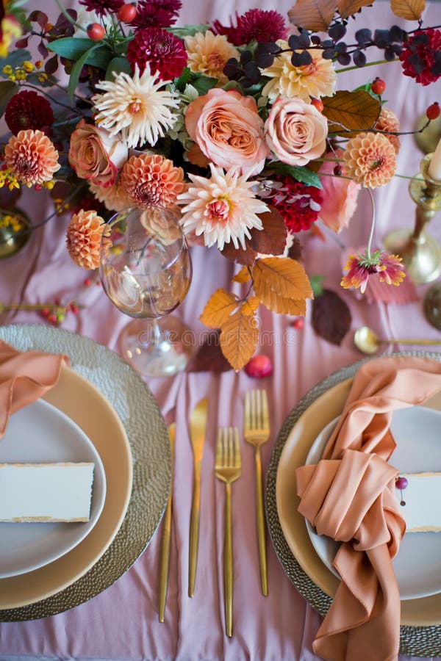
Checking: how far is the white dahlia seen at (221, 208) from my camera right now in centimeters? Digits only.
67.5
Tell me if the clear glass goblet is beyond 60 centimetres from the camera. True or false?
true
Depth reading at the surface at (209, 355) in centimeters? Digits only.
87.3
